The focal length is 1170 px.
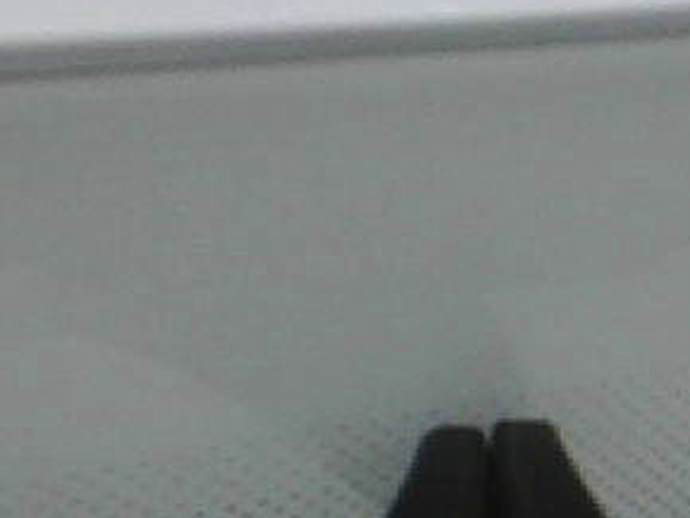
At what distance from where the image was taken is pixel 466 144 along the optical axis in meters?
0.106

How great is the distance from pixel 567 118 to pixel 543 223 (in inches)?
0.44

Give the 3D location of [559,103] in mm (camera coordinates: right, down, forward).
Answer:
(19, -14, 105)

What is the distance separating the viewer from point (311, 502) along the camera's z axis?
4.89 inches

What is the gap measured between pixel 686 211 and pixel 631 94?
0.016 m

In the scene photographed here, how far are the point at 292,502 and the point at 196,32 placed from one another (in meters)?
0.052

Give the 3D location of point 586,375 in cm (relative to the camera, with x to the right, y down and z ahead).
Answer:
(2.6, 1.3, 12.4)

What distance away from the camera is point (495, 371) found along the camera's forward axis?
12.1 cm

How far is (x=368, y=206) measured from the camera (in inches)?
4.23

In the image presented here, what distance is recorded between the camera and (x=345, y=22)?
97 mm

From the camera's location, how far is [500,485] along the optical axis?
0.340ft

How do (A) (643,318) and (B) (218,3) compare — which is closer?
(B) (218,3)

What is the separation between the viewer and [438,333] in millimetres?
116

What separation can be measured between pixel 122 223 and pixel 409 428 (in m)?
0.038

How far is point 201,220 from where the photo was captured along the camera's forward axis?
0.343 feet

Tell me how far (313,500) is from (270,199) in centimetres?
3.6

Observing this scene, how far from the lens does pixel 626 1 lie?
102 mm

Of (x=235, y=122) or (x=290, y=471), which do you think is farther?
(x=290, y=471)

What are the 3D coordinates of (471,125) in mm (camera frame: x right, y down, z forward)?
(11, -12, 105)

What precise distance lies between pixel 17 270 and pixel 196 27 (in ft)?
0.085
